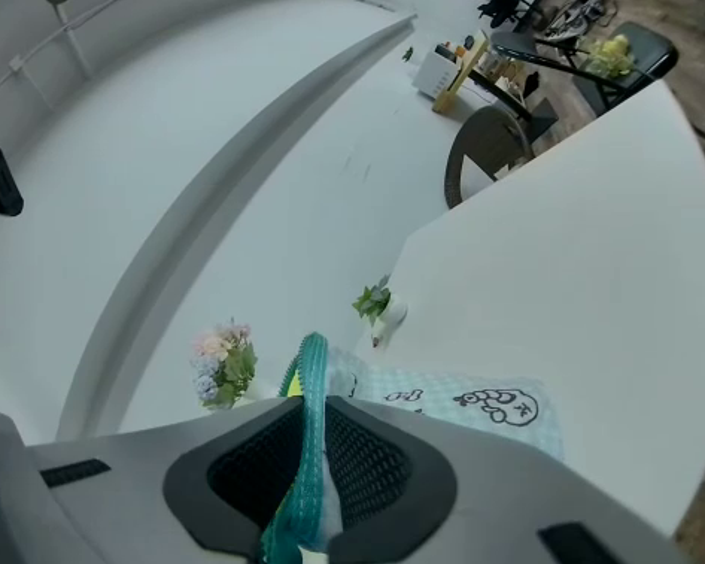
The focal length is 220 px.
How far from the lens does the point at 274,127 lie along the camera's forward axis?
89.3 centimetres

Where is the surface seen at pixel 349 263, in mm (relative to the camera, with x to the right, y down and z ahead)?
(-10, -69, 841)

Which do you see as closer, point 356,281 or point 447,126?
point 356,281

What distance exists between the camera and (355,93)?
117.3 cm

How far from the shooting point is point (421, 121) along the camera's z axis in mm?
1254

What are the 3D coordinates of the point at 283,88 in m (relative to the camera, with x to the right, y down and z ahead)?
(-0.287, -0.901, 0.828)

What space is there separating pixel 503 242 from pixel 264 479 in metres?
0.312

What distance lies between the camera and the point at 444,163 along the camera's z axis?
1.186 metres

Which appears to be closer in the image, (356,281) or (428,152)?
(356,281)

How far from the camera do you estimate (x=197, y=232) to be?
69.6 cm

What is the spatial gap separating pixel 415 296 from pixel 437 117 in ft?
5.033

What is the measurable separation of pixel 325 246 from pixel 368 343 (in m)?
0.438

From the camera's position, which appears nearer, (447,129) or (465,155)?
(465,155)

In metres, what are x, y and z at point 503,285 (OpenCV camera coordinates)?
(0.162, 0.004, 0.226)

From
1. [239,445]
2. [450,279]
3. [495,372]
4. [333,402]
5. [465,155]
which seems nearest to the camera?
[239,445]

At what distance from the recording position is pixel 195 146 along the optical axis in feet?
2.059

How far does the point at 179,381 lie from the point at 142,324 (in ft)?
0.771

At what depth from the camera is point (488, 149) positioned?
2.863ft

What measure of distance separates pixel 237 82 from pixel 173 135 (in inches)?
17.22

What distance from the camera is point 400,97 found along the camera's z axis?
1.285 meters

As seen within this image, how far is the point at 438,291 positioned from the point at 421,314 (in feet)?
0.157

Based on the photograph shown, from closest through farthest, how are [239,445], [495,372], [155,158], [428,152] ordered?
[239,445] < [495,372] < [155,158] < [428,152]

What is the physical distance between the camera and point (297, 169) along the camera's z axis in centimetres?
89.0
